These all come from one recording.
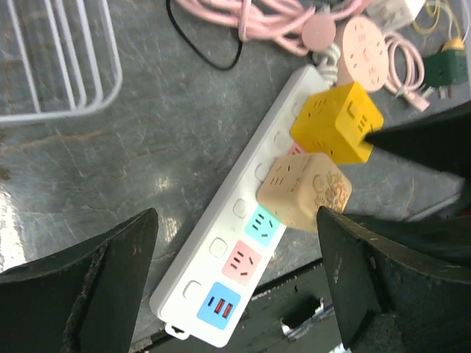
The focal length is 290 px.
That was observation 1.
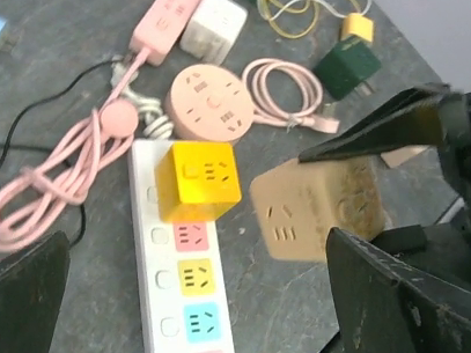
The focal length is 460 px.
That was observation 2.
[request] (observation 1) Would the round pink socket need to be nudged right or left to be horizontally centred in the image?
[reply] left
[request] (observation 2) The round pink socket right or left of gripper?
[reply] left
